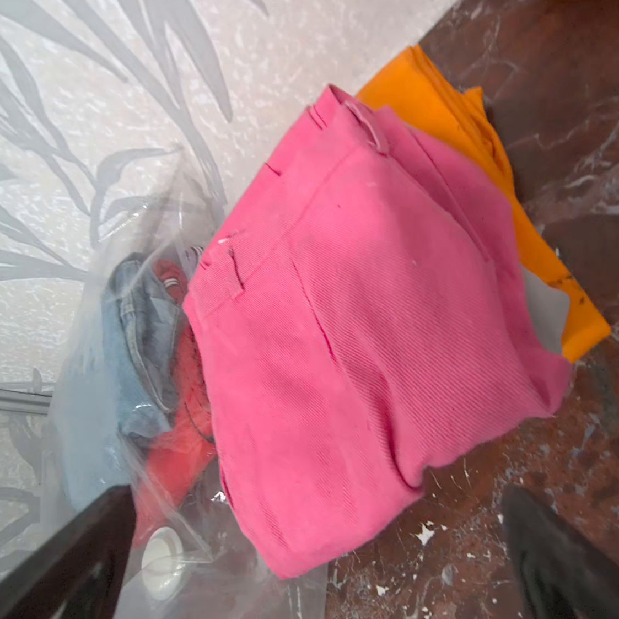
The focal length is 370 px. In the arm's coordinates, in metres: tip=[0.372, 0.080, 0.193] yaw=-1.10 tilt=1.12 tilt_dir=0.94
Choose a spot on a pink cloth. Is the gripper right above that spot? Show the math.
Pink cloth: at (375, 356)
Going straight down, the gripper lands at: (531, 499)
Error right in the image ≈ -0.022 m
Error up in the image ≈ 0.057 m
Image right, in the arm's axes = (cos(yaw), sin(yaw)) = (cos(-1.10), sin(-1.10)) = (0.454, -0.891)
Image up, in the arm's axes = (-sin(yaw), cos(yaw)) = (0.891, 0.454)
Move = error right * image right + error up * image up = -0.022 * (0.454, -0.891) + 0.057 * (0.891, 0.454) = (0.041, 0.045) m
Target = tip + move = (0.372, 0.080) + (0.041, 0.045) = (0.413, 0.125) m
Length of the move = sqrt(0.041^2 + 0.045^2) = 0.061 m
Lined up (within 0.02 m)? 0.061 >= 0.02, so no
